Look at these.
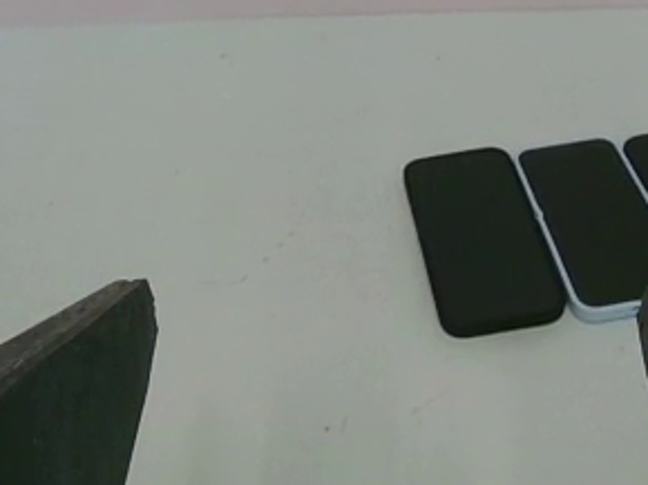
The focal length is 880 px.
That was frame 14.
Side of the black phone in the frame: right.
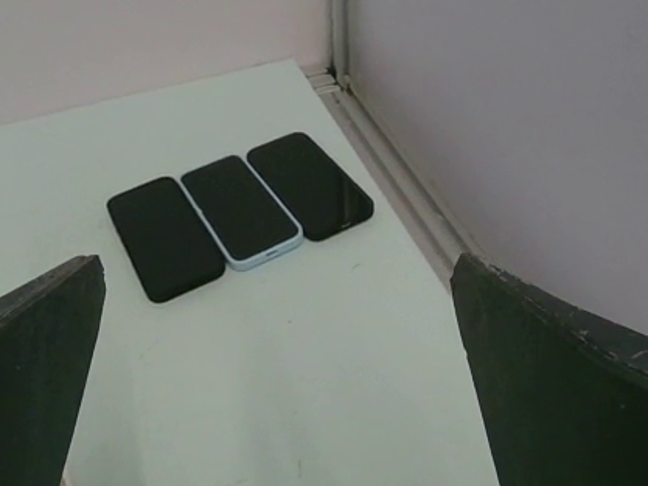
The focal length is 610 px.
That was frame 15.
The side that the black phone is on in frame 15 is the left.
